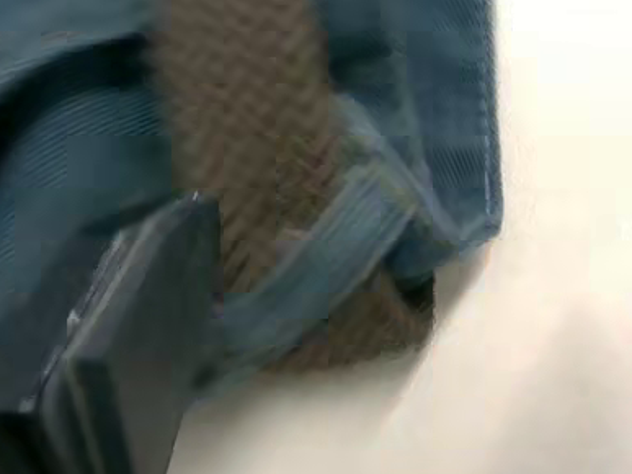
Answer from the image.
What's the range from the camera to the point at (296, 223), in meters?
0.100 meters
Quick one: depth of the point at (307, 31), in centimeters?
10.0 centimeters
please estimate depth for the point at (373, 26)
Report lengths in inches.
4.4 inches
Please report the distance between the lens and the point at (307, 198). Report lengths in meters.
0.099 meters
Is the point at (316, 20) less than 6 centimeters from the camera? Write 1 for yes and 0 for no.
0
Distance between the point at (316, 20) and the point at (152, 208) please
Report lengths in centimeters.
4.5 centimeters
